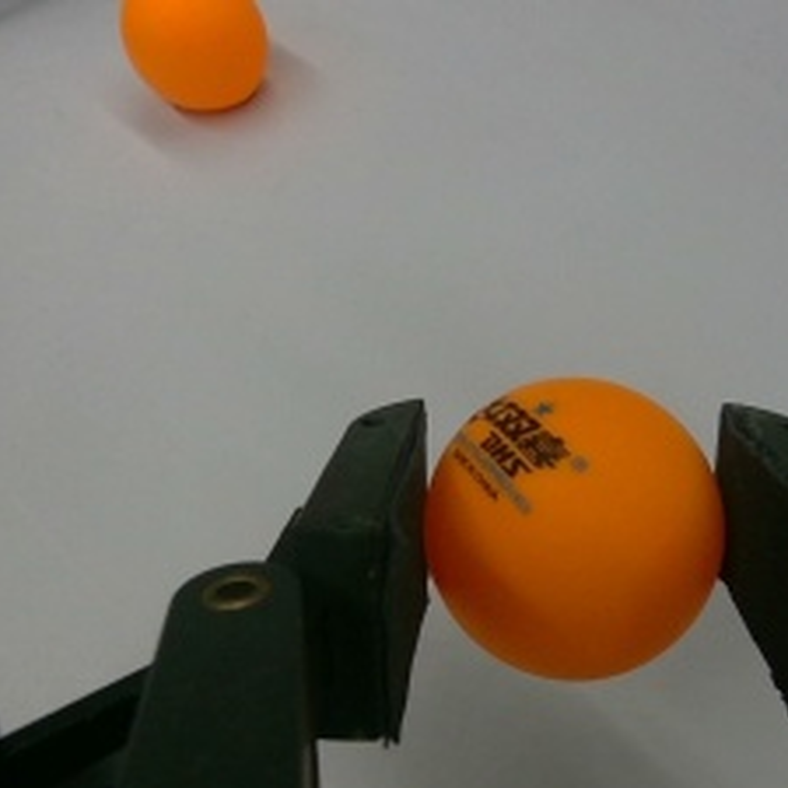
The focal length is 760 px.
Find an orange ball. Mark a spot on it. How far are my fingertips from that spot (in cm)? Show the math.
Where the fingertips would meet: pixel (570, 463), depth: about 11.2 cm
Orange ball: pixel (576, 502), depth: about 7.1 cm
Forward = object depth - fingertip depth = 7.1 - 11.2 = -4.1 cm
Right of the fingertips: about -0.3 cm
Down from the fingertips: about 0.1 cm
Total distance = sqrt(forward^2 + right^2 + down^2) = sqrt((-4.1)^2 + (-0.3)^2 + 0.1^2) = 4.1 cm
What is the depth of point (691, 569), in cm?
7.7
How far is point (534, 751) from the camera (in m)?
0.145
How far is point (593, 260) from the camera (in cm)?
20.5
